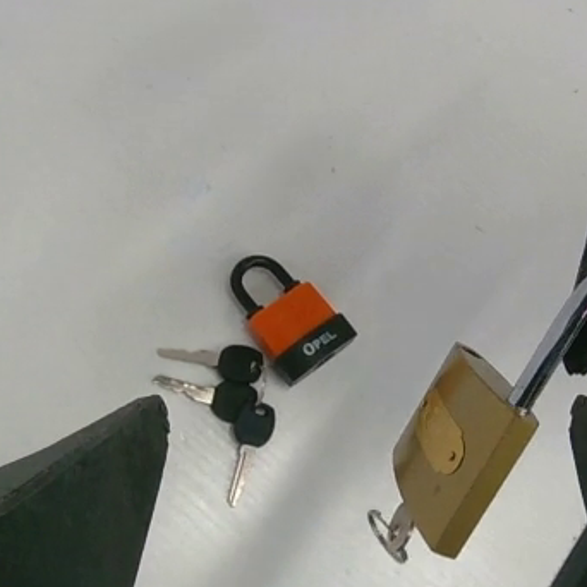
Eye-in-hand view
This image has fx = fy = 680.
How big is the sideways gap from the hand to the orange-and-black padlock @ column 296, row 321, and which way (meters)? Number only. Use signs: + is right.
-0.041
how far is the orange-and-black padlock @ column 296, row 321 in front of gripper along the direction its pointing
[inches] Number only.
5.9
